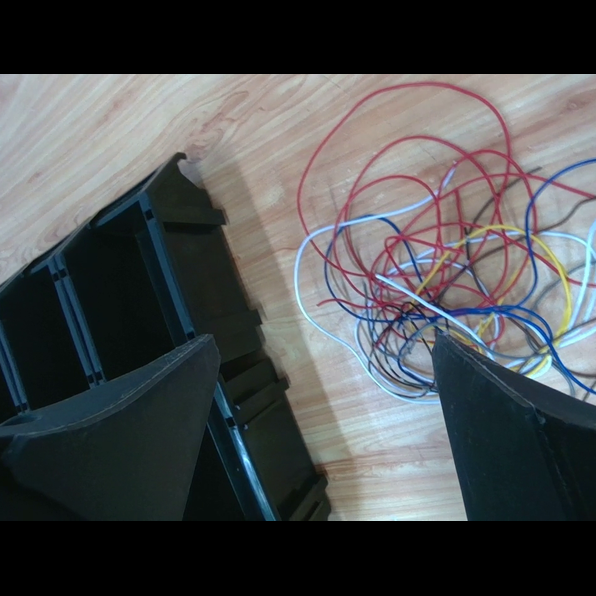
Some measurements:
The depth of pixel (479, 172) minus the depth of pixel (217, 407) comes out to -3.9 centimeters.
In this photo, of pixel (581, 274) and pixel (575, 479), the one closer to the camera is pixel (575, 479).
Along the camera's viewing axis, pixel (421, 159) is 26.5 centimeters out.
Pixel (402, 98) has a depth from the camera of 26.4 centimeters.
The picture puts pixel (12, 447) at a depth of 5.6 centimeters.
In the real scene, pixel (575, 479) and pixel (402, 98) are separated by 26.3 centimeters, point to point.
